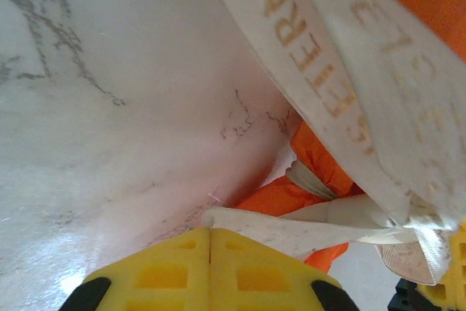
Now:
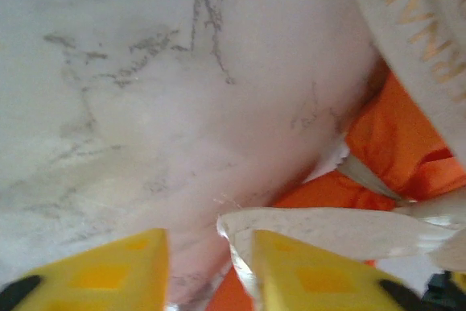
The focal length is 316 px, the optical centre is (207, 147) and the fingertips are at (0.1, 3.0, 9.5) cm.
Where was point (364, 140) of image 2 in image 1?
[308, 145]
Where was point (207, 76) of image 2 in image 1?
[84, 102]
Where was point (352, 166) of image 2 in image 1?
[298, 172]
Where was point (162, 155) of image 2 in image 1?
[58, 188]
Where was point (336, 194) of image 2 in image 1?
[285, 200]
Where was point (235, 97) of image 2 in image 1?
[134, 118]
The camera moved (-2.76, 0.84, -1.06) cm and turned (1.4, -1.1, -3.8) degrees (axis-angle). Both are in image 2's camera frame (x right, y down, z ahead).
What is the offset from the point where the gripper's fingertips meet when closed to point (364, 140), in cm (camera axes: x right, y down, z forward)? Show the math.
Match in image 1: (308, 145)
Lens distortion: small
Without the rotation = (308, 145) rotated by (-1.4, 1.1, 3.8) degrees = (314, 160)
Disparity in x = 314 - 364 = -50 px
Pixels from centre = 314 - 207 = 107 px
Depth = (focal length · move right - pixels from centre · move ahead) / disparity = (316 · (-2.76) - 107 · (-1.06)) / (-50) = (-872.16 - (-113.42)) / (-50) = -758.74 / (-50) = 15.2 cm
Right of the camera = (x - centre x) · depth / focal length = (364 - 207) · 15.2 / 316 = 7.6 cm
Down from the camera = (y - centre y) · depth / focal length = (140 - 147) · 15.2 / 316 = -0.3 cm
From the fingertips = (right, down, depth) - fingertips = (7.6, -0.3, 15.2) - (0.1, 3.0, 9.5) = (7.5, -3.3, 5.7) cm
Would the fingertips close on that exact spot? no
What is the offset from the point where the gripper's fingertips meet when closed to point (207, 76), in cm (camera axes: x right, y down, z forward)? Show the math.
Match in image 1: (84, 102)
Lens distortion: small
Without the rotation = (84, 102) rotated by (-1.4, 1.1, 3.8) degrees = (94, 102)
Disparity in x = 94 - 207 = -113 px
Pixels from centre = 94 - 207 = -113 px
Depth = (focal length · move right - pixels from centre · move ahead) / disparity = (316 · (-2.76) - (-113) · (-1.06)) / (-113) = (-872.16 - 119.78) / (-113) = -991.94 / (-113) = 8.8 cm
Right of the camera = (x - centre x) · depth / focal length = (207 - 207) · 8.8 / 316 = 0.0 cm
Down from the camera = (y - centre y) · depth / focal length = (76 - 147) · 8.8 / 316 = -2.0 cm
From the fingertips = (right, down, depth) - fingertips = (0.0, -2.0, 8.8) - (0.1, 3.0, 9.5) = (-0.1, -5.0, -0.7) cm
Would the fingertips close on that exact spot? no
